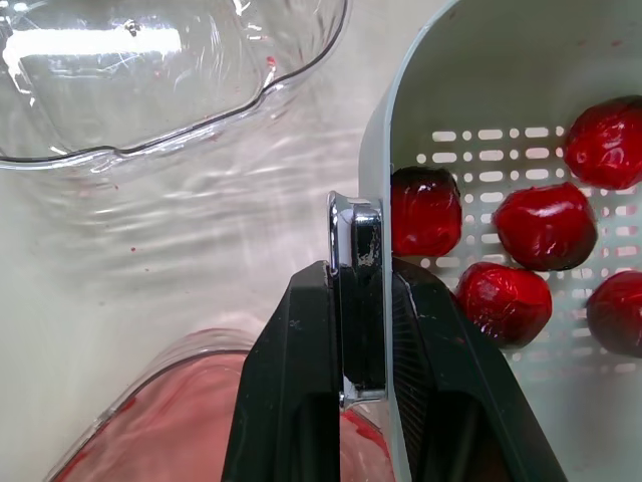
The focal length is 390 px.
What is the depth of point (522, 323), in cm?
11.0
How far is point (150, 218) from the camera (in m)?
0.18
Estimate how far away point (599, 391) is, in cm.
13.2
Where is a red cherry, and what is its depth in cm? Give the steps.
Position in the image: (545, 225)
Opposite edges: (539, 188), (551, 269)
Apparent span = √((551 − 539)² + (269 − 188)²) = 82 px
Real span ≈ 2.5 cm
Depth = focal length × real span ÷ apparent span = 390 × 2.5 ÷ 82 = 11.9 cm
